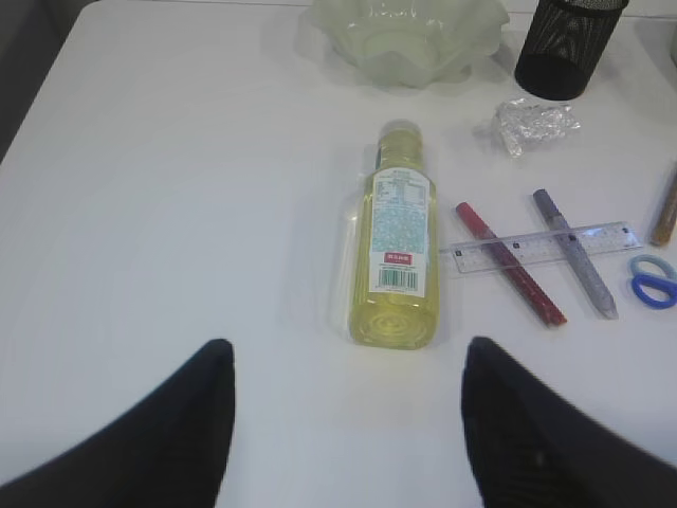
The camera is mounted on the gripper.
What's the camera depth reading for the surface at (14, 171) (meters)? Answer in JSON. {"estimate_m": 0.481}
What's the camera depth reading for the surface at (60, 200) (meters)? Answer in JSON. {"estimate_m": 0.462}
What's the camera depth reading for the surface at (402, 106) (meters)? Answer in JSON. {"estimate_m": 0.562}
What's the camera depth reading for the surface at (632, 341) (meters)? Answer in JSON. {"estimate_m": 0.398}
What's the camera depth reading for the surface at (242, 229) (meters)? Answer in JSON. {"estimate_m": 0.450}
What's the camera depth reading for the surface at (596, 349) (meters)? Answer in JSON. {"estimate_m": 0.392}
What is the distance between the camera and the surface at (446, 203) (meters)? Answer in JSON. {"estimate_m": 0.477}
